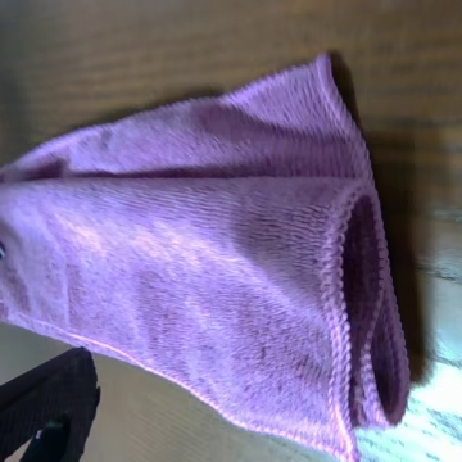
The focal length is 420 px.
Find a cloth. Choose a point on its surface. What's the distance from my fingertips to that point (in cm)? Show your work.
Where the fingertips would meet: at (286, 382), depth: about 9.5 cm
Cloth: at (184, 222), depth: about 13.4 cm
Ahead = object depth - fingertip depth = 13.4 - 9.5 = 3.9 cm
Right of the fingertips: about -3.3 cm
Down from the fingertips: about -3.7 cm
Total distance = sqrt(ahead^2 + right^2 + down^2) = sqrt(3.9^2 + (-3.3)^2 + (-3.7)^2) = 6.3 cm
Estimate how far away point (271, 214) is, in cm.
11.3
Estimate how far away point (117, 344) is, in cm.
19.1
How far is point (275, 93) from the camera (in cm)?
13.0
